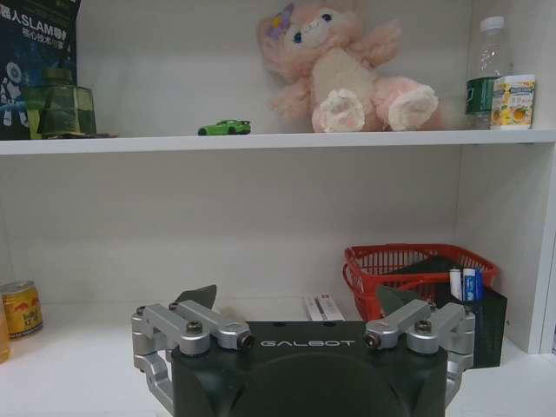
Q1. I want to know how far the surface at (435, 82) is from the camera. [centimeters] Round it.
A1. 68 cm.

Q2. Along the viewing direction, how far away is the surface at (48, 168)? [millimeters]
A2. 695 mm.

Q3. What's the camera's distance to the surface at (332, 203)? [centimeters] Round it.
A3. 72 cm.

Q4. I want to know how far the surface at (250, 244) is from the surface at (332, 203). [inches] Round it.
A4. 8 in.

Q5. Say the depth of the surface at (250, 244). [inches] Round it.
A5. 29 in.

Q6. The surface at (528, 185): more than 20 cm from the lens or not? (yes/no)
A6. Yes.

